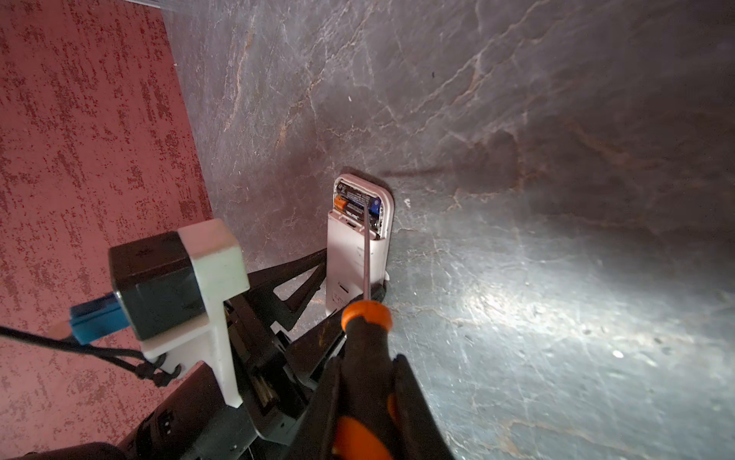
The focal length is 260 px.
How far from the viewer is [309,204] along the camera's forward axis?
0.25m

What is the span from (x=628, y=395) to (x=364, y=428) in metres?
0.12

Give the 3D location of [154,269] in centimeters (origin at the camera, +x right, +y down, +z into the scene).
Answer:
(-8.1, 1.7, 10.0)

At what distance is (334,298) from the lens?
22.6cm

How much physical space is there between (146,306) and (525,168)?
0.539ft

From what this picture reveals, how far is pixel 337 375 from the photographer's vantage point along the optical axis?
0.242ft

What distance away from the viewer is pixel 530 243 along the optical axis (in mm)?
117

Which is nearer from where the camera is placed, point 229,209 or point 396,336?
point 396,336

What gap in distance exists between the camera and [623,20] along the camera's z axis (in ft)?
0.27

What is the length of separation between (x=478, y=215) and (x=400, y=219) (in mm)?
51

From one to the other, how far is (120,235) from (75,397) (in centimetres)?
28.4

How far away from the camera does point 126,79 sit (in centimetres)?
51.6

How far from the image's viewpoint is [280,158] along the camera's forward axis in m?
0.28

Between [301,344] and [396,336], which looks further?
[396,336]

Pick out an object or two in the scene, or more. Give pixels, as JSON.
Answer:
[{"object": "orange-and-black-handled screwdriver", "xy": [366, 338]}]

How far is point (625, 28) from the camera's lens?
83 millimetres

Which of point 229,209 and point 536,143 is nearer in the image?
point 536,143

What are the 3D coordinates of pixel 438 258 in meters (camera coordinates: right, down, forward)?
(0.045, 0.020, 0.156)
